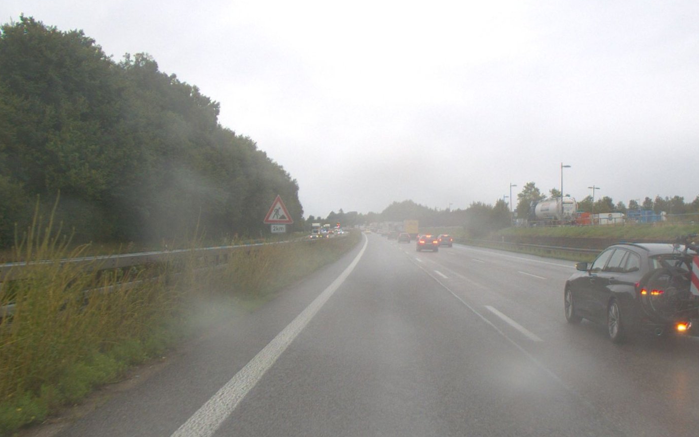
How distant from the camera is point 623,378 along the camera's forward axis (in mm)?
8810

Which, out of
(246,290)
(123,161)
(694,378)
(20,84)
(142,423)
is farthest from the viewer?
(123,161)

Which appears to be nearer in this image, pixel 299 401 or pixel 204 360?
pixel 299 401

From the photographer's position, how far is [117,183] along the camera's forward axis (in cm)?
7941

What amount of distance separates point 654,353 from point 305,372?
15.3ft

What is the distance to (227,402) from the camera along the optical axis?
7527 mm

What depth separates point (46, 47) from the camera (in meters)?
71.8

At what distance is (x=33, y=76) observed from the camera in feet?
233

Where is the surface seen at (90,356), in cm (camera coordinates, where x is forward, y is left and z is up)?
(834, 260, -132)

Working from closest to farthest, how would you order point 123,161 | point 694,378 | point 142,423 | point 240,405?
point 142,423 < point 240,405 < point 694,378 < point 123,161

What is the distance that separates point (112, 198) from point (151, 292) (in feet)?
236

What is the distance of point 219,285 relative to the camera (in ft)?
53.0

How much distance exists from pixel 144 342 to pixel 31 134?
60780mm

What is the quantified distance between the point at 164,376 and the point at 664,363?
5.90 m

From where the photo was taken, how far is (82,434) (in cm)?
650

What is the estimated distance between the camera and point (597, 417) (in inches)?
271

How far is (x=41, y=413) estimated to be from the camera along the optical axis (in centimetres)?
679

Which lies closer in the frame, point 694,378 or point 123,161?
point 694,378

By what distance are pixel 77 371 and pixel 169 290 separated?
5.47m

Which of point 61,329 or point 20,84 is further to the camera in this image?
point 20,84

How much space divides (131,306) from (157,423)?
5550mm

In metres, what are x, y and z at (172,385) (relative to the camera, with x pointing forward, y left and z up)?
(8.40, 1.80, -1.62)

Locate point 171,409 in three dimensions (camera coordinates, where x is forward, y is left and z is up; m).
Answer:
(7.30, 1.57, -1.61)
